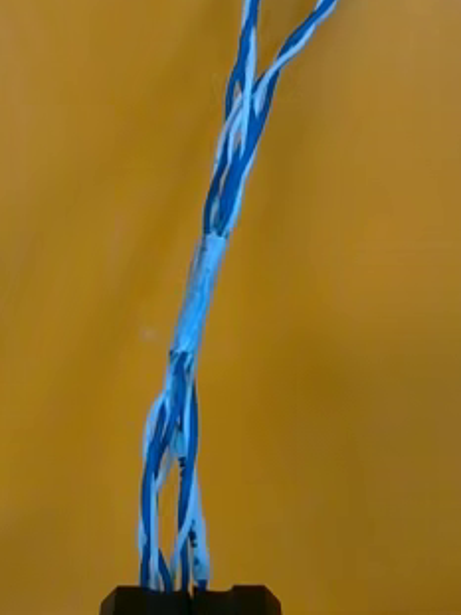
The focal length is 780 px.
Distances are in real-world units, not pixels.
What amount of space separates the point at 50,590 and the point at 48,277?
6.2 cm

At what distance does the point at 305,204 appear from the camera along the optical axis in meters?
0.138

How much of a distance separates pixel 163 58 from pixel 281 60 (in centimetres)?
2.0

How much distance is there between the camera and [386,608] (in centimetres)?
16.2

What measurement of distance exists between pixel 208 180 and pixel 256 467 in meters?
0.055

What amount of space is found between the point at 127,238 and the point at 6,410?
3.9 centimetres

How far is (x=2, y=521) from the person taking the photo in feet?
0.490

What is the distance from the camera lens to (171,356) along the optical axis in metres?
0.143

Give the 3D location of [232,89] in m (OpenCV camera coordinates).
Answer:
(0.000, -0.037, 0.131)

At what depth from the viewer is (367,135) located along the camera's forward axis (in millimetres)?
135

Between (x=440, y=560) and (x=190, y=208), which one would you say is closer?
(x=190, y=208)

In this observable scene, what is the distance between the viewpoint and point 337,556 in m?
0.158

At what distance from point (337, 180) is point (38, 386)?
0.065 meters

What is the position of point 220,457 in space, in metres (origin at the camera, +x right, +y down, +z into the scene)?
(-0.002, 0.028, 0.150)

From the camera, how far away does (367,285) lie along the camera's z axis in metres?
0.143

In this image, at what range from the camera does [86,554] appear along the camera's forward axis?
15.3 centimetres

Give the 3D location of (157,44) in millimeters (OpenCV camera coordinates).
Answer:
(-12, -44, 128)

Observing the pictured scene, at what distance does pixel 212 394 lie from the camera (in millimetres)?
146

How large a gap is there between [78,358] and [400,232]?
0.062 m

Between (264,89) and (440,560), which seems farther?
(440,560)

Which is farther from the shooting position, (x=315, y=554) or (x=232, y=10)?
(x=315, y=554)
